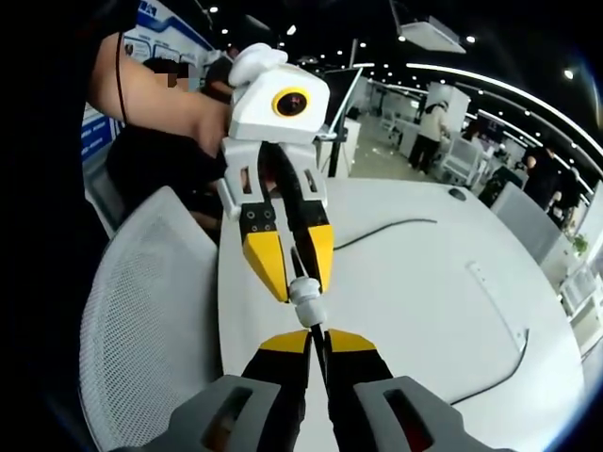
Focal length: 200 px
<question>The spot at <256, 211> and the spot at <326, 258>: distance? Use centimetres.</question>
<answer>Approximately 5.8 cm.</answer>
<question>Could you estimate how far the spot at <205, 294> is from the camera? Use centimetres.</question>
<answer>Approximately 29.0 cm.</answer>
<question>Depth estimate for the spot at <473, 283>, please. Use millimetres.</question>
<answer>Approximately 356 mm.</answer>
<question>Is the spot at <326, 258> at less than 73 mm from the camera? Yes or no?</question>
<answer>No.</answer>
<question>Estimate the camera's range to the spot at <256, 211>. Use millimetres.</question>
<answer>Approximately 128 mm.</answer>
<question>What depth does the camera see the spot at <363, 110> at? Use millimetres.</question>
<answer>Approximately 4450 mm.</answer>
